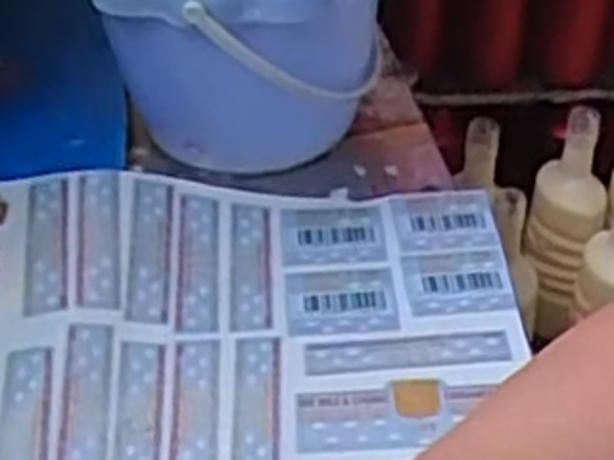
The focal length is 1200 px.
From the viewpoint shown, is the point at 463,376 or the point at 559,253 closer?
the point at 463,376

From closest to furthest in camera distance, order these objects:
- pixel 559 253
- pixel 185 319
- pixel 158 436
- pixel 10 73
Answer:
pixel 158 436
pixel 185 319
pixel 10 73
pixel 559 253

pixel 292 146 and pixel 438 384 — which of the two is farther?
pixel 292 146

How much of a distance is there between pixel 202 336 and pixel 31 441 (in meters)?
0.08

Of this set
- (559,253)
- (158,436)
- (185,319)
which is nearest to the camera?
(158,436)

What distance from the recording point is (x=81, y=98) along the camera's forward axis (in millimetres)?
639

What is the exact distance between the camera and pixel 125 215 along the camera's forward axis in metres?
0.54

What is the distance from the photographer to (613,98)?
134.6cm

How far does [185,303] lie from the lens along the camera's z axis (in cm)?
50.8

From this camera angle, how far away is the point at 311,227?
1.822ft

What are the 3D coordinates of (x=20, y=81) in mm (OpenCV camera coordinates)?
(-151, -77, 660)

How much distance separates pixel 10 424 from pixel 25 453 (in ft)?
0.06

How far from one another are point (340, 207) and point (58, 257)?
0.13m

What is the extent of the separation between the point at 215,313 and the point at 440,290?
9.7 centimetres

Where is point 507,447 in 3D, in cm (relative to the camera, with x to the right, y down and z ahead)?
(4.4, 4.8, 25.7)

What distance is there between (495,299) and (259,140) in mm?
139

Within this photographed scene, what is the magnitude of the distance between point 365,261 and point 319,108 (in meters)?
0.08

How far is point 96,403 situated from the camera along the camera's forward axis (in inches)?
18.39

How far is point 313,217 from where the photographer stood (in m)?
0.56

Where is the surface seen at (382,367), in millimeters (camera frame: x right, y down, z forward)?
(30, 55, 477)

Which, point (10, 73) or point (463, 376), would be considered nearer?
point (463, 376)

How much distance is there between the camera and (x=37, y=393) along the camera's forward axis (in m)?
0.47

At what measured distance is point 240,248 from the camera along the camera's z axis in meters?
0.54
